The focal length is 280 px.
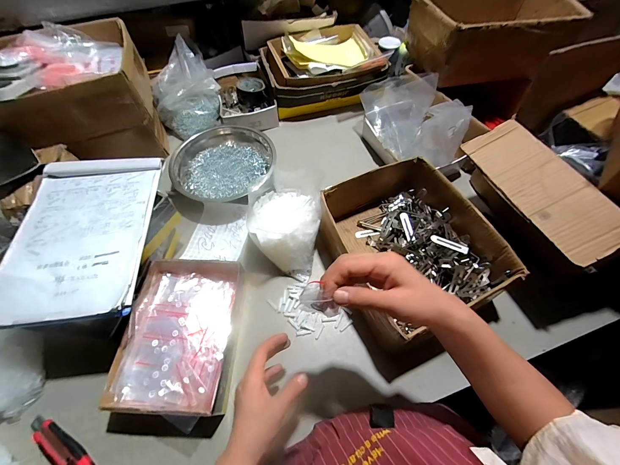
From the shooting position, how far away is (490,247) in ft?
1.74

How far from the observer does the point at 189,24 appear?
85.2cm

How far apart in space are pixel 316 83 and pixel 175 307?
0.66 meters

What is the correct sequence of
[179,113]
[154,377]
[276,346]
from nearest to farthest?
[276,346] → [154,377] → [179,113]

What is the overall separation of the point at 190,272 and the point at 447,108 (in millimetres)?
657

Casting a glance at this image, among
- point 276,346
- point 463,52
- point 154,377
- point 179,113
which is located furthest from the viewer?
point 179,113

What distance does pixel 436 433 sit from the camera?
27.4 centimetres

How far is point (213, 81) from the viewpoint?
0.81m

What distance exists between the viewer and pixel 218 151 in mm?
762

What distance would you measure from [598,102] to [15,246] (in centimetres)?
111.5

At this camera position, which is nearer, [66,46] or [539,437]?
[539,437]

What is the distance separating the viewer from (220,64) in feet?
2.99

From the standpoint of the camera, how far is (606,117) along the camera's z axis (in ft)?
1.86

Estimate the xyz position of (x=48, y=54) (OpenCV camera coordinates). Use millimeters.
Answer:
(-587, -400, 636)

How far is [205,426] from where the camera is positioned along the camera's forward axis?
1.527 feet

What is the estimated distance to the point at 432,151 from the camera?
70.5 centimetres

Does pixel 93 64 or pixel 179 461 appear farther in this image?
pixel 93 64

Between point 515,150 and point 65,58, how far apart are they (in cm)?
95.4

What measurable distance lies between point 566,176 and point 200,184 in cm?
74.3

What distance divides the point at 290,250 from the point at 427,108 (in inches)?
18.88

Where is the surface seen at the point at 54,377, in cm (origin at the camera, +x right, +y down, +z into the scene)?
(-46.1, 26.2, 51.2)

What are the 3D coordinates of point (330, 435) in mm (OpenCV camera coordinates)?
(26, 263, 368)

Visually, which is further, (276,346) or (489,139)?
(489,139)
